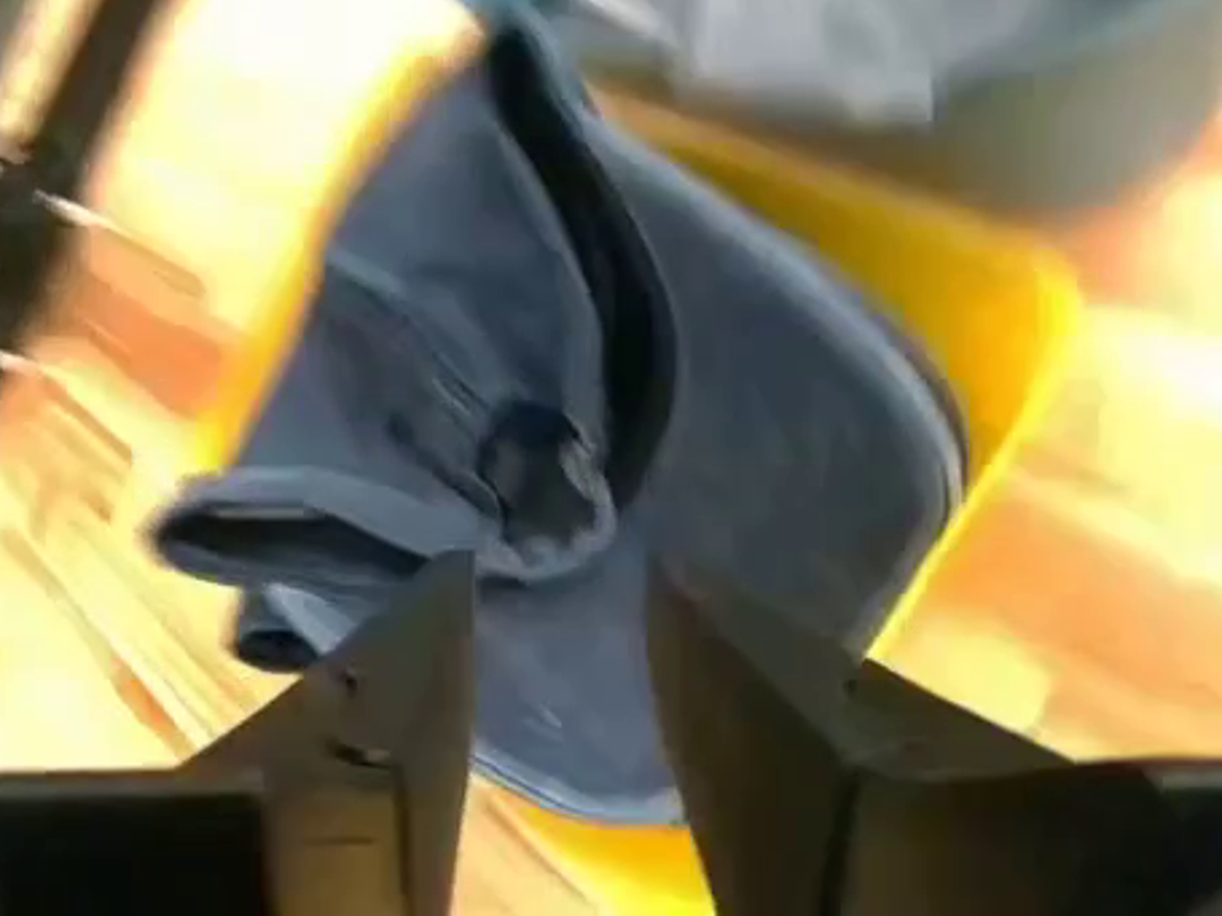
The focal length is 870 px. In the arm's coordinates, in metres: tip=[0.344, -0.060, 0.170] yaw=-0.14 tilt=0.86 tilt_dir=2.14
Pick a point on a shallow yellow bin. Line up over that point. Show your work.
Shallow yellow bin: at (968, 280)
Going straight down, the gripper lands at: (904, 624)
Gap right in the image: about 0.029 m
Gap up in the image: about 0.098 m
Image right, in the arm's axes = (cos(yaw), sin(yaw)) = (cos(-0.14), sin(-0.14)) = (0.990, -0.140)
Image up, in the arm's axes = (-sin(yaw), cos(yaw)) = (0.140, 0.990)
Move = gap right * image right + gap up * image up = 0.029 * (0.990, -0.140) + 0.098 * (0.140, 0.990) = (0.042, 0.093) m
Target = tip + move = (0.344, -0.060) + (0.042, 0.093) = (0.386, 0.033) m
Length of the move = sqrt(0.042^2 + 0.093^2) = 0.102 m
Lined up before moving (within 0.02 m)? 0.102 >= 0.02, so no
